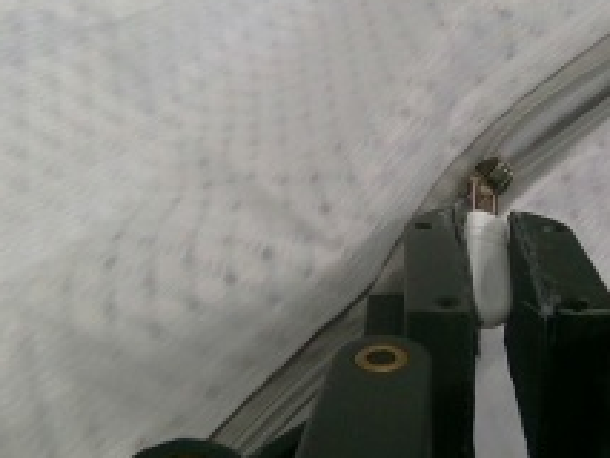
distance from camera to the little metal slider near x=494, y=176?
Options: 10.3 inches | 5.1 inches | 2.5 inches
5.1 inches
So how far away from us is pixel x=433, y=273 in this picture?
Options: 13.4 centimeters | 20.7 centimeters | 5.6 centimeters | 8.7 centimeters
8.7 centimeters
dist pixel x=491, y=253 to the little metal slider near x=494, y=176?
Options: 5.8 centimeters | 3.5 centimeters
3.5 centimeters
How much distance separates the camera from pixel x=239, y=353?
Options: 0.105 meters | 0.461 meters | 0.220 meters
0.105 meters
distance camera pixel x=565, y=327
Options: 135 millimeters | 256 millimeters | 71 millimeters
71 millimeters
